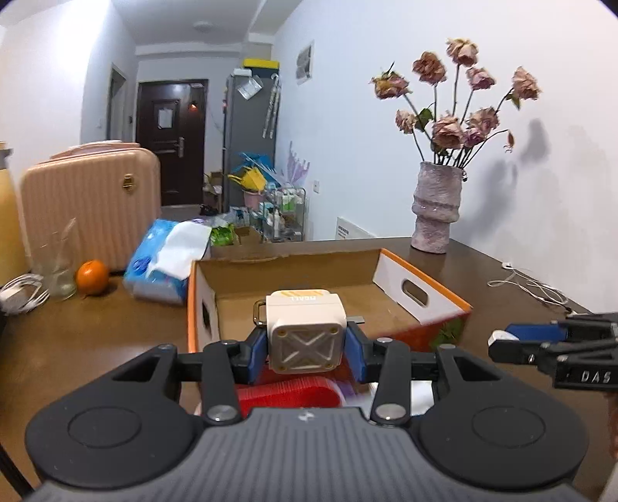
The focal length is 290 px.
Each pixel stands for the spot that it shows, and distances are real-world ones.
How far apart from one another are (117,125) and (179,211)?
1.660m

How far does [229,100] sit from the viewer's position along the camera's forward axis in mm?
2630

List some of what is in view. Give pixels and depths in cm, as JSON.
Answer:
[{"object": "cream block", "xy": [305, 328], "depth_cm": 13.8}]

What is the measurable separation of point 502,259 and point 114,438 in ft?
3.023

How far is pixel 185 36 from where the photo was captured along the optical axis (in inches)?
116.71

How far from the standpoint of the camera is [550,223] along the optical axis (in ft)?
1.810

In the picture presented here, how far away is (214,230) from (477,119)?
7.838ft

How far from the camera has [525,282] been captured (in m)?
0.586

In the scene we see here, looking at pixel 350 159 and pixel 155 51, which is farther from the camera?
pixel 155 51

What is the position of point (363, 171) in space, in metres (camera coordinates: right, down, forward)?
(0.298, -0.458, 1.466)

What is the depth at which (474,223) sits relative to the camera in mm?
818

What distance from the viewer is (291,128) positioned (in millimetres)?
2481

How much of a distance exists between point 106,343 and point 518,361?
0.446 m

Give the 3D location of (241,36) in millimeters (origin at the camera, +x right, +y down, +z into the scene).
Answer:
(-940, -3179, 3164)

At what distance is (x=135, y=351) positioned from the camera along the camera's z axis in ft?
0.993

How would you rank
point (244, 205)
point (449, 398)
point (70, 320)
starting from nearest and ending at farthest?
point (449, 398) → point (70, 320) → point (244, 205)

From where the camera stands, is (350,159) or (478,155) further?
(350,159)

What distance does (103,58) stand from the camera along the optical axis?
1.872 m
